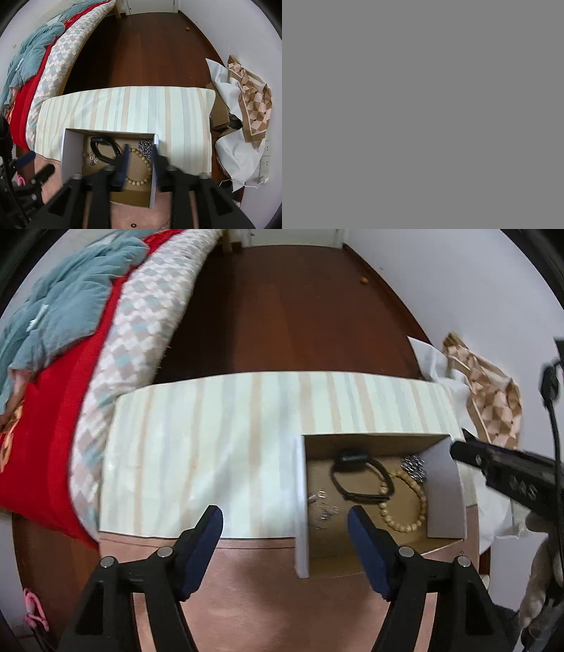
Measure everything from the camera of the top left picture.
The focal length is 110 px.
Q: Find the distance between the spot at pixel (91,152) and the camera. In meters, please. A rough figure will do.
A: About 0.23m
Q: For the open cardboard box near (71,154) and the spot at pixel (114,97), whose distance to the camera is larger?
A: The spot at pixel (114,97)
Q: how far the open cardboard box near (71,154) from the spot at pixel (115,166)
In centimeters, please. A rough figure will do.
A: About 17cm
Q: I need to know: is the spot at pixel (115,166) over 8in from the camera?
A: No
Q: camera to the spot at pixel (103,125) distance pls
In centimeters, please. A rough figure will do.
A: About 25cm
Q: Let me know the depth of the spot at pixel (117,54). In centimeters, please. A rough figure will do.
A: About 91cm
